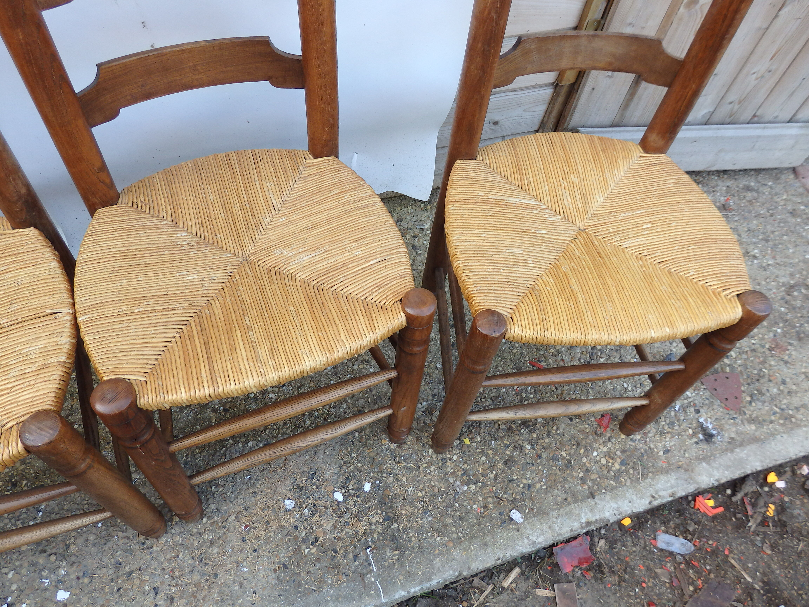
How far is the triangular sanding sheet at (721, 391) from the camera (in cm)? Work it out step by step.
Endpoints: (700, 381), (740, 381)
Physical size ≈ 8.5 cm
Size in the image = 740 − 700 = 40 px
Focal length ≈ 580 px
Distance = focal length × physical size ÷ size in the image = 580 × 8.5 ÷ 40 = 123.2 cm
